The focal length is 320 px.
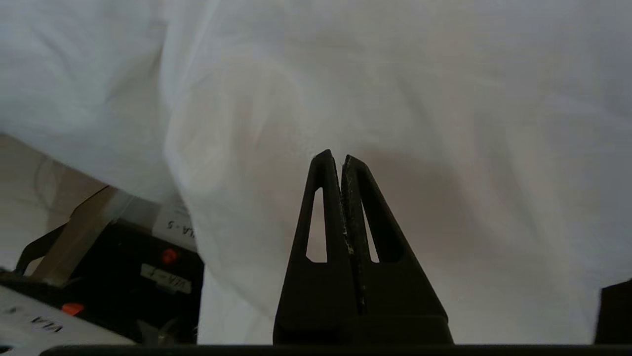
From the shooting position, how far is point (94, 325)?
13.59 inches

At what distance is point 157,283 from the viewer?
555 mm

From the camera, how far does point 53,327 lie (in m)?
0.330

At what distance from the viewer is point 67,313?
352mm
